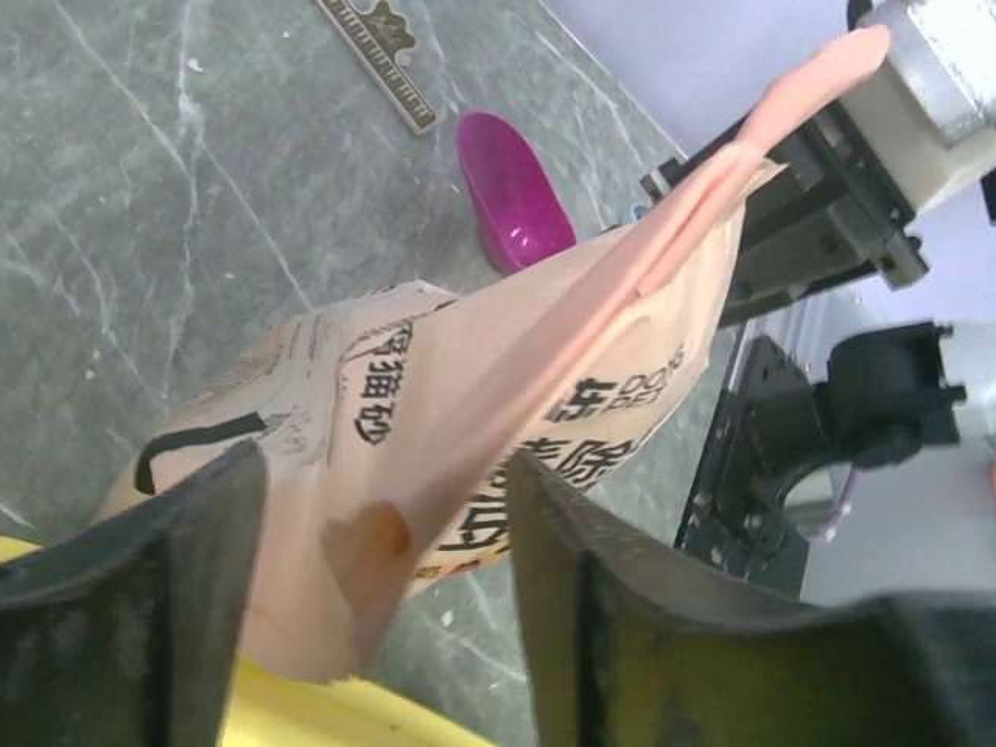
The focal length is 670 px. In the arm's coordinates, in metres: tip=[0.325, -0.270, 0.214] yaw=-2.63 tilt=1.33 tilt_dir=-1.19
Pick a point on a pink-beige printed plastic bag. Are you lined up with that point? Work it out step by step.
Pink-beige printed plastic bag: pixel (604, 369)
Going straight down, the gripper lands at: (194, 565)
Offset right in the image ~ 0.035 m
Offset up in the image ~ 0.015 m
Image right, in the arm's axes = (cos(yaw), sin(yaw)) = (cos(-2.63), sin(-2.63)) = (-0.872, -0.490)
Image up, in the arm's axes = (-sin(yaw), cos(yaw)) = (0.490, -0.872)
Move = offset right * image right + offset up * image up = 0.035 * (-0.872, -0.490) + 0.015 * (0.490, -0.872) = (-0.023, -0.030) m
New position = tip + move = (0.325, -0.270) + (-0.023, -0.030) = (0.302, -0.300) m
Length of the move = sqrt((-0.023)**2 + (-0.030)**2) = 0.038 m
Lined up (within 0.02 m)? 0.038 >= 0.02, so no
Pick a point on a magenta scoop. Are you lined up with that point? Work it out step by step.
Magenta scoop: pixel (526, 229)
Going straight down, the gripper lands at: (194, 565)
Offset right in the image ~ 0.189 m
Offset up in the image ~ 0.238 m
Image right, in the arm's axes = (cos(yaw), sin(yaw)) = (cos(-2.63), sin(-2.63)) = (-0.872, -0.490)
Image up, in the arm's axes = (-sin(yaw), cos(yaw)) = (0.490, -0.872)
Move = offset right * image right + offset up * image up = 0.189 * (-0.872, -0.490) + 0.238 * (0.490, -0.872) = (-0.048, -0.300) m
New position = tip + move = (0.325, -0.270) + (-0.048, -0.300) = (0.277, -0.570) m
Length of the move = sqrt((-0.048)**2 + (-0.300)**2) = 0.304 m
Lined up (within 0.02 m)? 0.304 >= 0.02, so no
